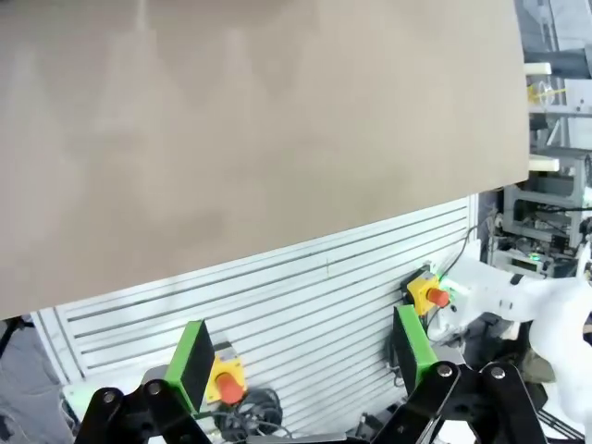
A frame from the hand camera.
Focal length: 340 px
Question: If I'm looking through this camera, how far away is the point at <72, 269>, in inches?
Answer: Looks like 12.4 inches.

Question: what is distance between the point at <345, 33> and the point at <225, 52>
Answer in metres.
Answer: Around 0.160 metres, point to point.

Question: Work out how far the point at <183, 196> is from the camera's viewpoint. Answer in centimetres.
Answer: The camera is 35.3 centimetres from the point at <183, 196>.

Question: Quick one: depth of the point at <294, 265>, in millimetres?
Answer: 601 millimetres, roughly.

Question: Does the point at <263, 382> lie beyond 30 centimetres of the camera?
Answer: Yes.

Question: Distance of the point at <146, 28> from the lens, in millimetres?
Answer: 283 millimetres.

